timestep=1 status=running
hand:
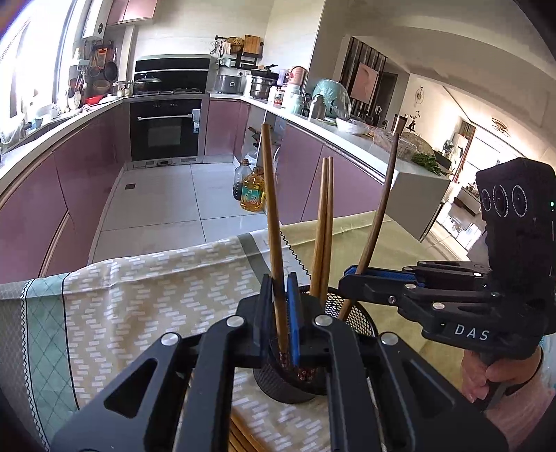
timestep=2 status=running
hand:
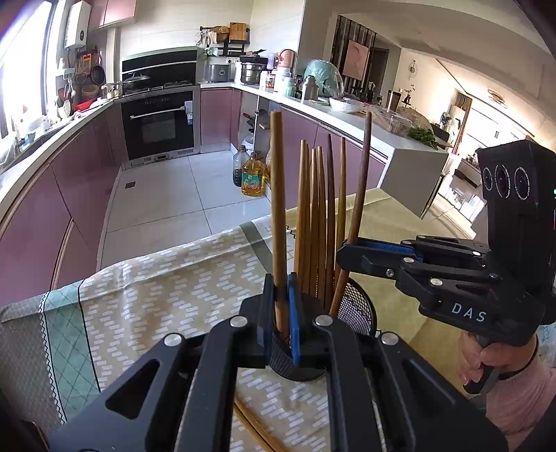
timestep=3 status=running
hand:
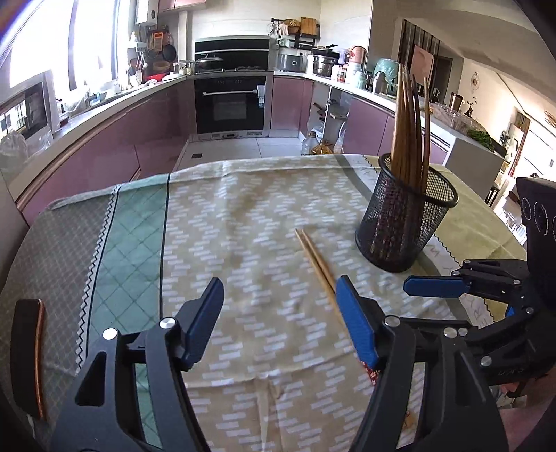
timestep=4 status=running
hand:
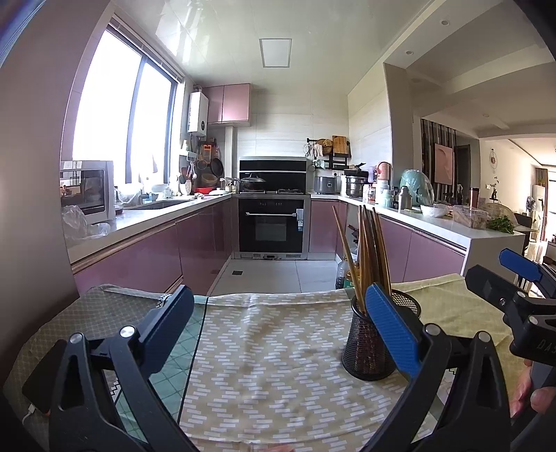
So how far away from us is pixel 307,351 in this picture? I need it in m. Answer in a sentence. The estimated depth of pixel 307,351 from the camera is 0.27 meters.
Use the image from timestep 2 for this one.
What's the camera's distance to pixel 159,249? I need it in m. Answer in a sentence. From where the picture was taken, pixel 159,249 is about 1.18 meters away.
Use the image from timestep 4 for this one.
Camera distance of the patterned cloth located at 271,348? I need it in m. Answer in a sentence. Seen from the camera, the patterned cloth located at 271,348 lies at a depth of 0.27 meters.
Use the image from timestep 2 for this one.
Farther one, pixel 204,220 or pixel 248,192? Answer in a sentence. Of the two, pixel 204,220 and pixel 248,192, the farther is pixel 248,192.
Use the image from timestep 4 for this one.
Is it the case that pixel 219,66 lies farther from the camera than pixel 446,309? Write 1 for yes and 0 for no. 1
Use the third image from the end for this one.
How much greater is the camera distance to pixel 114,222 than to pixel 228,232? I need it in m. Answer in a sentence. The difference in camera distance, pixel 114,222 minus pixel 228,232, is 0.96 meters.
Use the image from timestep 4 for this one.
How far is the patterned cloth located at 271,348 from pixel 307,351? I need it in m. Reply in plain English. Straight-line distance, the patterned cloth located at 271,348 to pixel 307,351: 0.05 meters.
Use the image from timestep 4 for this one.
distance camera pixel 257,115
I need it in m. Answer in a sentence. Pixel 257,115 appears at a camera distance of 2.74 meters.
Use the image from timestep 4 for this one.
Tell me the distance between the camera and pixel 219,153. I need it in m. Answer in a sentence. Pixel 219,153 lies at roughly 2.82 meters from the camera.
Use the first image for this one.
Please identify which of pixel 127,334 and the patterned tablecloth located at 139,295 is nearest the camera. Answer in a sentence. Out of pixel 127,334 and the patterned tablecloth located at 139,295, closest to the camera is pixel 127,334.
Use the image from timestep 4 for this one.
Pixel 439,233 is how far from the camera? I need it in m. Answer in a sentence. Pixel 439,233 has a depth from the camera of 0.73 meters.
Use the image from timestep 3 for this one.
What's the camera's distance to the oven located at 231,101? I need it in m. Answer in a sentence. Looking through the camera, the oven located at 231,101 is about 1.97 meters away.
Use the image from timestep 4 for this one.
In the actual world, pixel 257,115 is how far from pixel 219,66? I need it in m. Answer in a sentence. The real-world distance between pixel 257,115 and pixel 219,66 is approximately 0.98 meters.
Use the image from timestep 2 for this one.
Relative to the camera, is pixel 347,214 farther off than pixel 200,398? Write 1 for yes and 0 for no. 1
